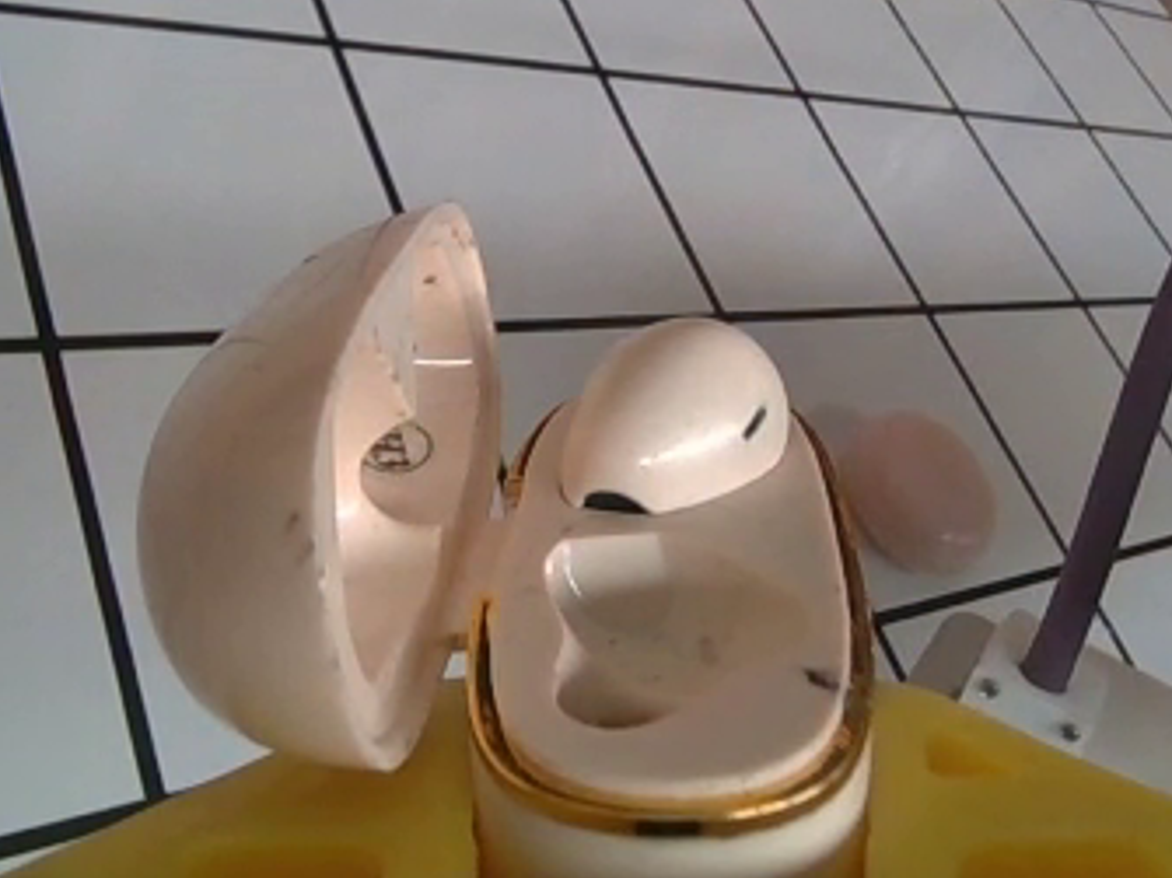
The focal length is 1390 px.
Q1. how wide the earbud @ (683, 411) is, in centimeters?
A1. About 1.5 cm across.

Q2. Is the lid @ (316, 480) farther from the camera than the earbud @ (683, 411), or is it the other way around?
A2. That would be the earbud.

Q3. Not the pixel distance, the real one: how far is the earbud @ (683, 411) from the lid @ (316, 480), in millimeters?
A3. Close to 32 mm.

